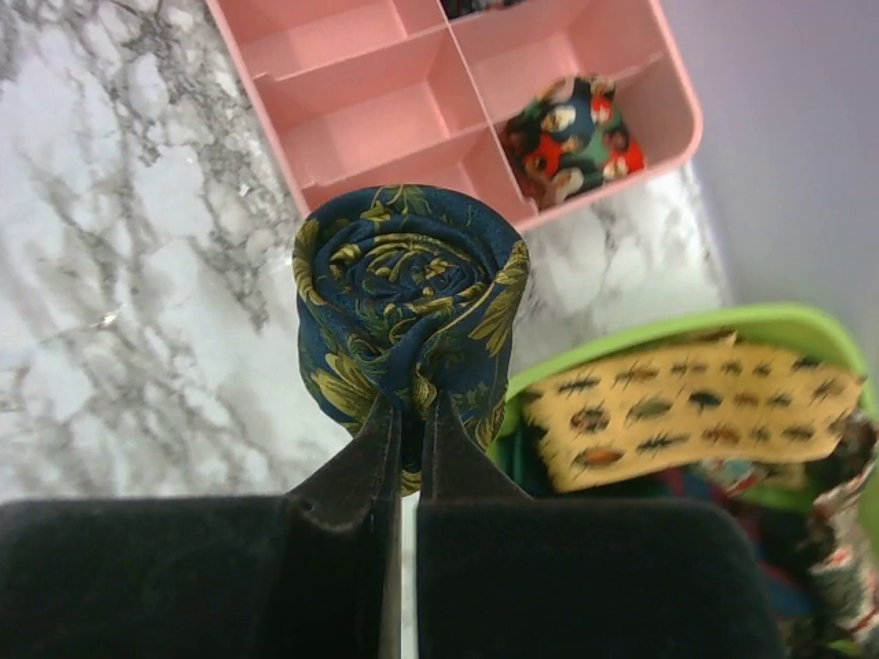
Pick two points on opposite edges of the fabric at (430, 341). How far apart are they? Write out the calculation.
True size ~ 5.8 cm
Endpoints: (300, 319), (508, 355)
Size in the image = sqrt((508 - 300)**2 + (355 - 319)**2) = 211 px
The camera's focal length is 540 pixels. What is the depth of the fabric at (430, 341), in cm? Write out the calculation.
Distance from the camera = focal length * true size / size in the image = 540 * 5.8 / 211 = 14.8 cm
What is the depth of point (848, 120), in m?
0.291
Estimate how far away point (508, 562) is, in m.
0.032
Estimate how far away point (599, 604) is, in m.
0.030
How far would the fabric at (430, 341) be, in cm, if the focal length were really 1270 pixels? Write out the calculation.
Distance from the camera = focal length * true size / size in the image = 1270 * 5.8 / 211 = 34.9 cm
